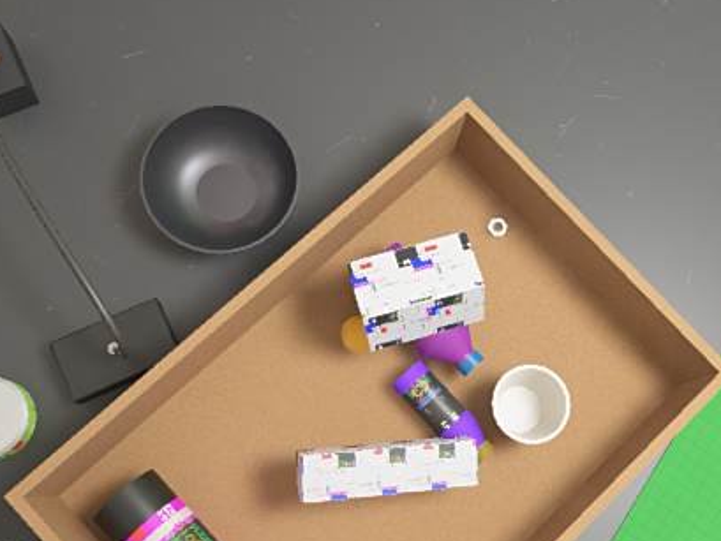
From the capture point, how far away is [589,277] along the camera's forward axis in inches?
41.33

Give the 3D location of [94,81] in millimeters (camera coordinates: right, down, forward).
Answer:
(-303, -216, 1123)

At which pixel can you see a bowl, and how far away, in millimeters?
(219,178), 1097 millimeters

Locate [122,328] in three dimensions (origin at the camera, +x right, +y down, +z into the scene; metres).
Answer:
(-0.251, 0.062, 1.031)

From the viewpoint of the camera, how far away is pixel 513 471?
103.1 cm

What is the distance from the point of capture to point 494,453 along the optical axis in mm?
1034

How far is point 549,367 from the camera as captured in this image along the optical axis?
1.06 meters

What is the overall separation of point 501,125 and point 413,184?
13.1cm

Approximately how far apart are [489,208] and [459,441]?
0.941 ft

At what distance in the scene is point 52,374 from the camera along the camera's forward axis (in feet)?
3.44

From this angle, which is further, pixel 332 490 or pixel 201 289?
pixel 201 289

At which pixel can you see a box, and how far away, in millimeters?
(418, 289), 925 millimeters

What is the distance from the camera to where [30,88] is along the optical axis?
1.09 m

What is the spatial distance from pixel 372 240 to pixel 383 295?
6.68 inches

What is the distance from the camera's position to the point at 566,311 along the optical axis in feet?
3.52

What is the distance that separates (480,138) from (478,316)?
195 mm

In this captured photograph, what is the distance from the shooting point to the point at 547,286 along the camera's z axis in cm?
107.8

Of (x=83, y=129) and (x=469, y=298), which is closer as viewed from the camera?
(x=469, y=298)
